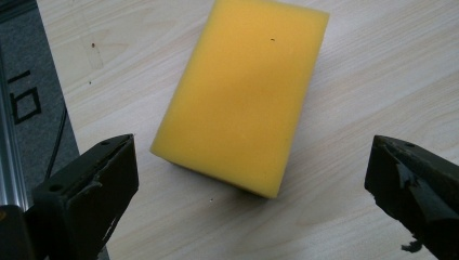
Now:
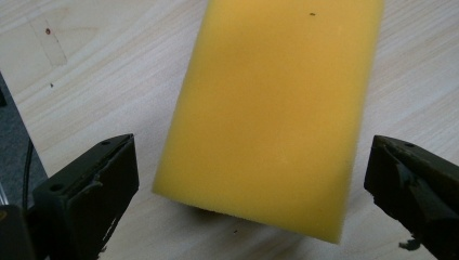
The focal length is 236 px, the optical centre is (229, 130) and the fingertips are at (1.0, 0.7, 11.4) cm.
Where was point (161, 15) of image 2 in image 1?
[174, 38]
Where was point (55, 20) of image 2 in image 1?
[99, 37]
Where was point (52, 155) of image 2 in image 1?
[83, 132]
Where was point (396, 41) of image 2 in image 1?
[349, 65]
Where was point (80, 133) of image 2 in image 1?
[106, 118]
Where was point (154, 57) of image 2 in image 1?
[165, 67]
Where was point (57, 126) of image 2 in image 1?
[90, 111]
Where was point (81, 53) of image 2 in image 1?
[114, 61]
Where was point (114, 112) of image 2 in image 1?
[131, 104]
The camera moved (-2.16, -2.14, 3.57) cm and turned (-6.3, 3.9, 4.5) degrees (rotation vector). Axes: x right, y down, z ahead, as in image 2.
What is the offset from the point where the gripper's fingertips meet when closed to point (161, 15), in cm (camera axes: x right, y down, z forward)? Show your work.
In image 1: (174, 38)
Lens distortion: small
Without the rotation = (174, 38) rotated by (6.3, -3.9, -4.5) degrees = (145, 10)
Shift in x = 145 - 161 = -16 px
Pixels from centre = 145 - 229 = -84 px
Depth = (focal length * move right - pixels from centre * move ahead) / shift = (236 * (-2.16) - (-84) * 3.57) / (-16) = (-509.76 - (-299.88)) / (-16) = -209.88 / (-16) = 13.1 cm
Right of the camera = (x - centre x) * depth / focal length = (161 - 229) * 13.1 / 236 = -3.8 cm
Down from the camera = (y - centre y) * depth / focal length = (15 - 130) * 13.1 / 236 = -6.4 cm
From the fingertips = (right, down, depth) - fingertips = (-3.8, -6.4, 13.1) - (1.0, 0.7, 11.4) = (-4.8, -7.1, 1.7) cm
Between the fingers? no
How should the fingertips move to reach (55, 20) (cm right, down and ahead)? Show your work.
In image 1: (99, 37)
Lens distortion: small
Without the rotation = (99, 37) rotated by (6.3, -3.9, -4.5) degrees = (61, 13)
Shift in y = 13 - 20 = -7 px, too small to triangulate
Estimated depth ≈ 13.8 cm
Right of the camera = (x - centre x) * depth / focal length = (55 - 229) * 13.8 / 236 = -10.2 cm
Down from the camera = (y - centre y) * depth / focal length = (20 - 130) * 13.8 / 236 = -6.4 cm
From the fingertips = (right, down, depth) - fingertips = (-10.2, -6.4, 13.8) - (1.0, 0.7, 11.4) = (-11.2, -7.1, 2.4) cm
Between the fingers? no
